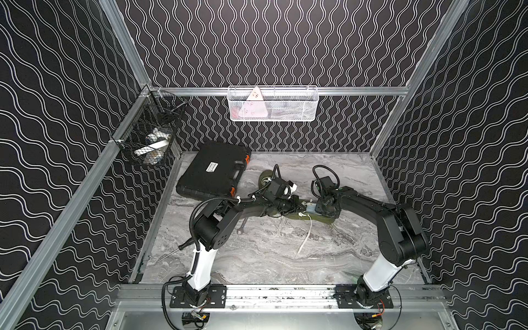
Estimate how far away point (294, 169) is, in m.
1.153
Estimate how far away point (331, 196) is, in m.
0.709
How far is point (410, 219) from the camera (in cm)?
50.1
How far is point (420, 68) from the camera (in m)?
0.860
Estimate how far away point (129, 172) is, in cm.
83.2
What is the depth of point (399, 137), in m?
1.037
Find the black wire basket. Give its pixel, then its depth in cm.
(146, 137), 85.5 cm
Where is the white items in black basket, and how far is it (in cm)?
(156, 143), 76.1 cm
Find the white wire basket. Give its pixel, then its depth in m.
(246, 103), 0.911 m
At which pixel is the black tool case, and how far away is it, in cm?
(212, 161), 108.9 cm
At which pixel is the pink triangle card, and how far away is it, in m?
(254, 106), 0.881 m
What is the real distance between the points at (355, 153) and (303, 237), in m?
0.650
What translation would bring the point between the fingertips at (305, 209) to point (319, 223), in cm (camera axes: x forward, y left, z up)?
3.7, -7.1, -7.0
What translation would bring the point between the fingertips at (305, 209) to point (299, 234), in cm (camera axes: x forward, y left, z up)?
0.4, 2.5, -10.9
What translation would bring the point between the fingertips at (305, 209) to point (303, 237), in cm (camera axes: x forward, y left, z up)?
-0.9, 1.1, -11.9
